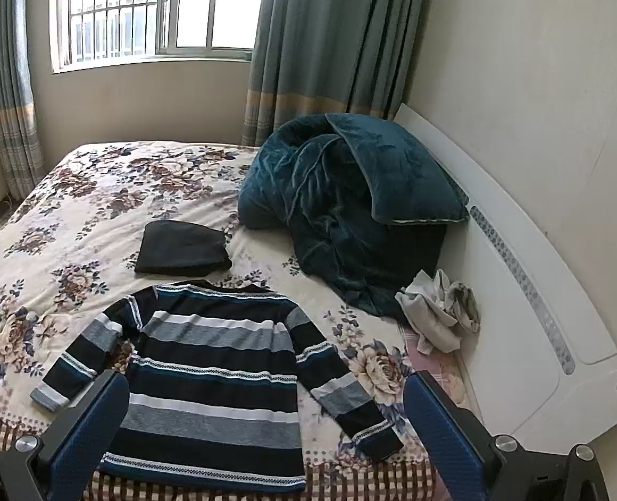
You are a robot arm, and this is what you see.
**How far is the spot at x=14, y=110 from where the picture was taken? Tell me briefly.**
About 119.3 cm from the camera.

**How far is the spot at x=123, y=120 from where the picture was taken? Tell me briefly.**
About 161.4 cm from the camera.

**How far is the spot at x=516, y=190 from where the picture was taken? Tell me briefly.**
About 81.7 cm from the camera.

